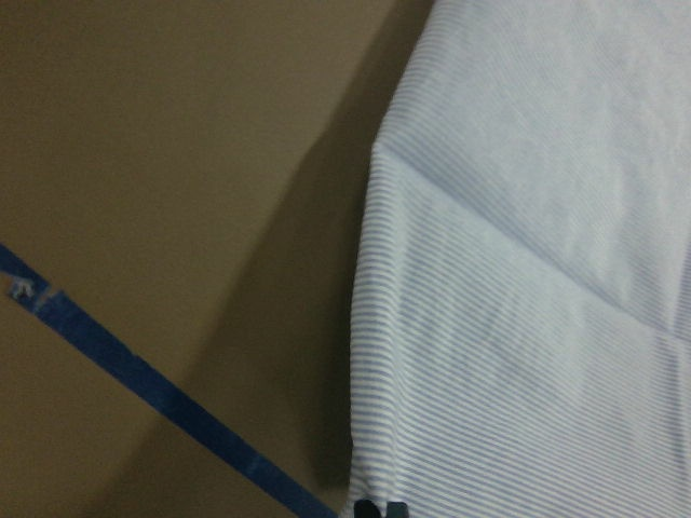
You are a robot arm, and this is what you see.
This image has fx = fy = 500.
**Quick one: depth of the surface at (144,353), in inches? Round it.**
7in

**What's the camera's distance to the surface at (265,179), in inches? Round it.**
8in

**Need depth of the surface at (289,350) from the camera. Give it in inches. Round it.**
8in

